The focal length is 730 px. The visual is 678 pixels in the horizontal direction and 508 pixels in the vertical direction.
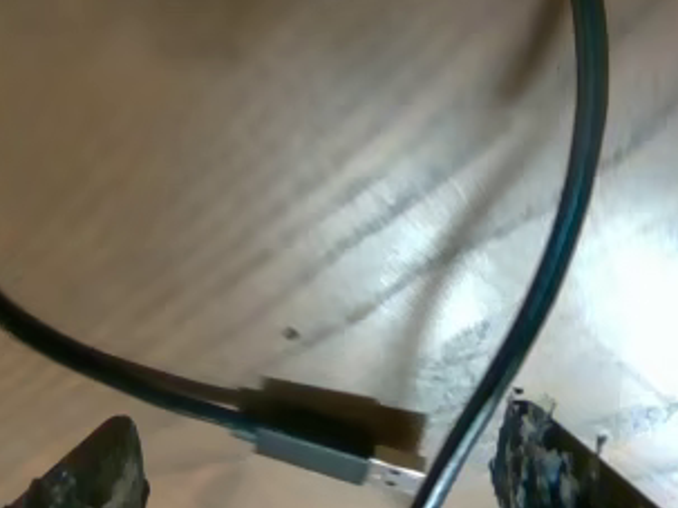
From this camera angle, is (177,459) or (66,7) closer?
(66,7)

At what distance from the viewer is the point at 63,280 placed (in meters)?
0.17

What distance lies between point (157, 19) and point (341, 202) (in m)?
0.05

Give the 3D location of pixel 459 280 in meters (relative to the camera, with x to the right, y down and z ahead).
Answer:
(0.026, 0.006, 0.157)

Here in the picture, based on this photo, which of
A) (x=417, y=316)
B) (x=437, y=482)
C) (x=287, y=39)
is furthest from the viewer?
(x=437, y=482)

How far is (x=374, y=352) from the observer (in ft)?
0.56

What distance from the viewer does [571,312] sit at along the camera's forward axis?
0.516 ft

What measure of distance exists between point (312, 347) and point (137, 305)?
4.3 cm

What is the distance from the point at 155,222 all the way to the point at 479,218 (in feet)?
0.23

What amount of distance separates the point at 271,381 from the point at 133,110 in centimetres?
7.3

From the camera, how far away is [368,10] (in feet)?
0.43

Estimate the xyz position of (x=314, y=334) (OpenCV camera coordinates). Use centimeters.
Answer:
(-0.6, 1.8, 16.9)

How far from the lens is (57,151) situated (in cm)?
15.3

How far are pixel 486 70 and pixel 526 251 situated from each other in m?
0.04

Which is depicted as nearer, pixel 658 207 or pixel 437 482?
pixel 658 207

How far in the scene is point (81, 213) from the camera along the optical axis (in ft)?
0.53

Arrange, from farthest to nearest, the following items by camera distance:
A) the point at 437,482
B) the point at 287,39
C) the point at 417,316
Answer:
the point at 437,482 > the point at 417,316 > the point at 287,39

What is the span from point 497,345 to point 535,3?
7.4cm

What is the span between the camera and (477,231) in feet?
0.49

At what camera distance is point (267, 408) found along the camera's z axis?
18.2 cm

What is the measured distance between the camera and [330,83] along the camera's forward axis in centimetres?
13.9

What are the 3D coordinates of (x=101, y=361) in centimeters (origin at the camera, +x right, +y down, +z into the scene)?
(-6.0, 2.7, 18.2)

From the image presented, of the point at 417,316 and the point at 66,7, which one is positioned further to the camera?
the point at 417,316
